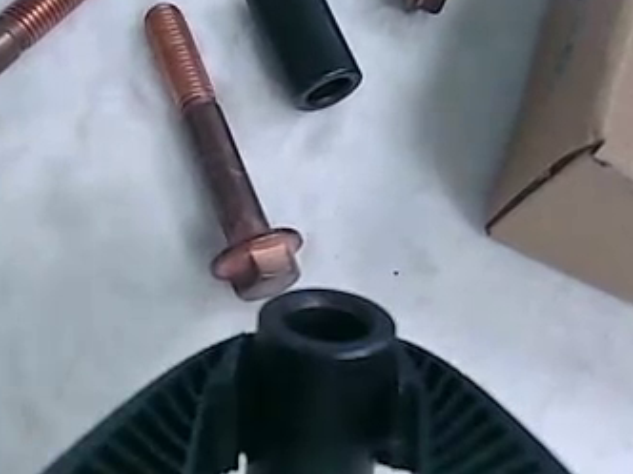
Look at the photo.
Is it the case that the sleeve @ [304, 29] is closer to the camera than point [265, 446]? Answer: No
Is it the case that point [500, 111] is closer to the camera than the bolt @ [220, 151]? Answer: No
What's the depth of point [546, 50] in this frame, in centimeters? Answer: 22.3 cm
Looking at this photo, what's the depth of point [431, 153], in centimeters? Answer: 21.6 cm
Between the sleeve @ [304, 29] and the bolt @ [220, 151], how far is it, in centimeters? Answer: 3.6 cm
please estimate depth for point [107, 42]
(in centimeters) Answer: 20.8 cm
